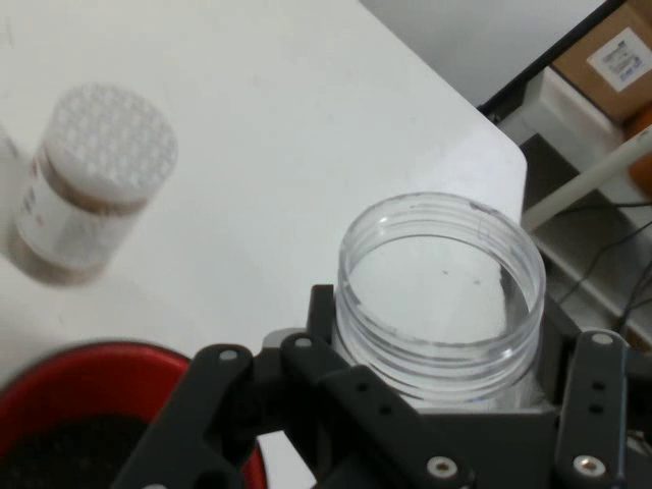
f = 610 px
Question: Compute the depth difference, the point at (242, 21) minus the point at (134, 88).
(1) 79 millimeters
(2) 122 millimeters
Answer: 2

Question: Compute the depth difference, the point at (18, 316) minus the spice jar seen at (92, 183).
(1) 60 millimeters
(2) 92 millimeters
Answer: 1

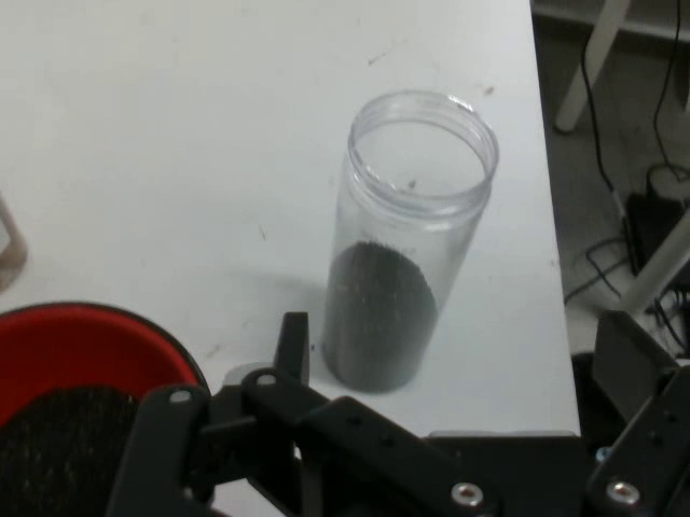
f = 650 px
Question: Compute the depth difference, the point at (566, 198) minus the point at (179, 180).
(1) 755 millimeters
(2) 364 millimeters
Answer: 1

